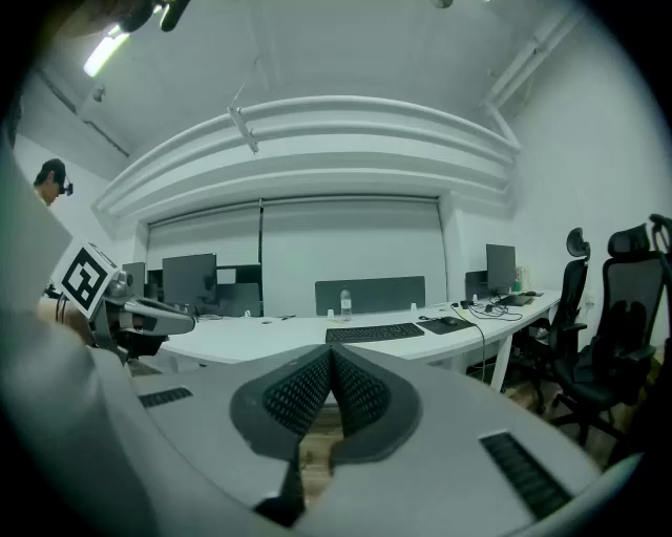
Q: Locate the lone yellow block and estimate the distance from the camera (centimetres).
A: No lone yellow block visible.
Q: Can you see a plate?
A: No.
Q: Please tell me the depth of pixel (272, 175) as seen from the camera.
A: Approx. 121.8 centimeters.
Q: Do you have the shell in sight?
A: No.
